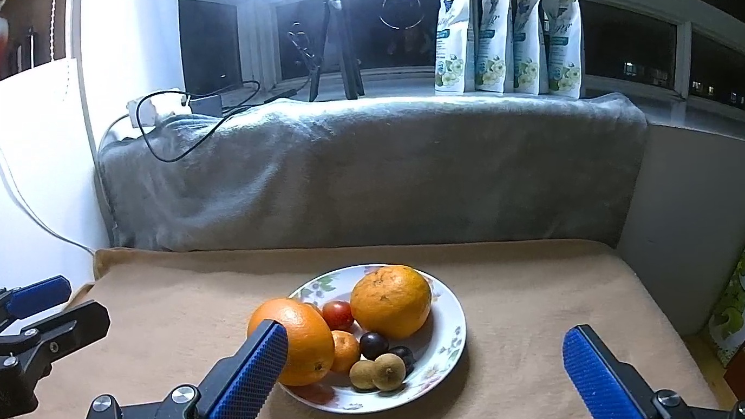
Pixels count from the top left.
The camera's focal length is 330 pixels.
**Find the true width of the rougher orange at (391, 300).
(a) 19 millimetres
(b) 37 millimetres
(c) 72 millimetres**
(c) 72 millimetres

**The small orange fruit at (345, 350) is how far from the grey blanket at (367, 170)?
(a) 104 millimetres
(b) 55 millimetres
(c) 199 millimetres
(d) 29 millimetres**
(c) 199 millimetres

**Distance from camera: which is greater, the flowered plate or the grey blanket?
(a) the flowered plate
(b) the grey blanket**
(b) the grey blanket

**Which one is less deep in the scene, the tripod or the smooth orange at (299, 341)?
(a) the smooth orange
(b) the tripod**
(a) the smooth orange

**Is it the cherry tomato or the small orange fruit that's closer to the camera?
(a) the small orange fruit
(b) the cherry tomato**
(a) the small orange fruit

